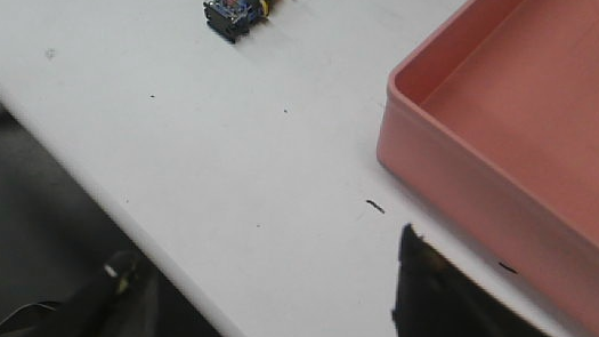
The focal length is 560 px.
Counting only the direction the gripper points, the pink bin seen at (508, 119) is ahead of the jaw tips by 0.315 m.
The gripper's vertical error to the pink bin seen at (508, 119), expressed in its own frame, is 0.070 m down.
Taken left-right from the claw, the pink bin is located 0.184 m to the right.
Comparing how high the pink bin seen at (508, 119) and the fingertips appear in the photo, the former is higher.
